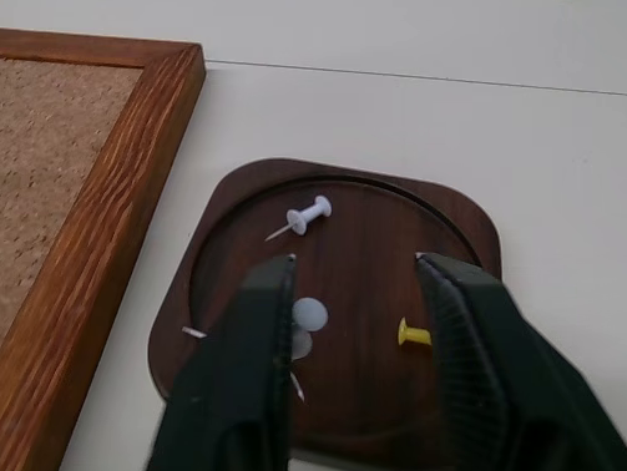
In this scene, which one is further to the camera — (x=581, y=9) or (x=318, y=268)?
(x=581, y=9)

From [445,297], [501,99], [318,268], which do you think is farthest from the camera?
[501,99]

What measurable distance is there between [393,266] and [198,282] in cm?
6.0

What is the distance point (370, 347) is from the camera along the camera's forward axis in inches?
5.43

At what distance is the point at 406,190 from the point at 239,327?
0.11m

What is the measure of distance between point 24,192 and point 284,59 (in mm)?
131

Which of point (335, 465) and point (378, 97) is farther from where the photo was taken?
point (378, 97)

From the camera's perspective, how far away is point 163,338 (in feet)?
0.43

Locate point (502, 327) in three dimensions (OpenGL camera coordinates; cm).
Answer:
(2.7, -1.3, -7.0)

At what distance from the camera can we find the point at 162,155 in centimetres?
17.5

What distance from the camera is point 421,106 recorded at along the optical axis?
217 mm

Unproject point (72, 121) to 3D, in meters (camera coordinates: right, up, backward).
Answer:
(-0.089, 0.042, -0.178)

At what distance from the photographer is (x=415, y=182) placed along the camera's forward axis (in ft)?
0.57

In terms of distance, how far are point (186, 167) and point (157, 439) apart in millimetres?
136

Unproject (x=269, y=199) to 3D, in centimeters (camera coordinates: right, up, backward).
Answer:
(-1.5, 1.2, -16.7)

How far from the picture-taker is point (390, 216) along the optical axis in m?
0.17

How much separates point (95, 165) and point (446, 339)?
133mm

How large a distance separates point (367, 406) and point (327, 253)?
0.162 ft

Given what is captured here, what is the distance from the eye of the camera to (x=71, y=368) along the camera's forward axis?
0.405 ft

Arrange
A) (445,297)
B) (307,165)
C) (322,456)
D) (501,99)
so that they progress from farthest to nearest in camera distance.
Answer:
(501,99) → (307,165) → (322,456) → (445,297)

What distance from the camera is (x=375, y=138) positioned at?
20.2 centimetres

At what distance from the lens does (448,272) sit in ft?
0.28

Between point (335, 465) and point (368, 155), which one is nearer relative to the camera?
point (335, 465)
